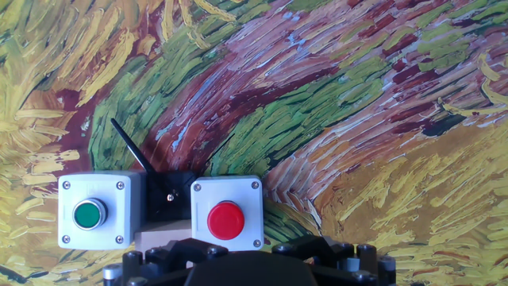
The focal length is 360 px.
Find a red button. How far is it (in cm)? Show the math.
Pixel: (226, 219)
Endpoints: (207, 220), (244, 220)
Apparent size = 244 − 207 = 37 px
Actual size ≈ 3.3 cm
Distance = focal length × actual size ÷ apparent size = 360 × 3.3 ÷ 37 = 32.1 cm
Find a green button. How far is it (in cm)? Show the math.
Pixel: (87, 214)
Endpoints: (75, 215), (100, 215)
Apparent size = 100 − 75 = 25 px
Actual size ≈ 2.3 cm
Distance = focal length × actual size ÷ apparent size = 360 × 2.3 ÷ 25 = 33.1 cm
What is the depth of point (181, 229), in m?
0.368
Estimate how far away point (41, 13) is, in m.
0.419
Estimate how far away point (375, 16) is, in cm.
42.9
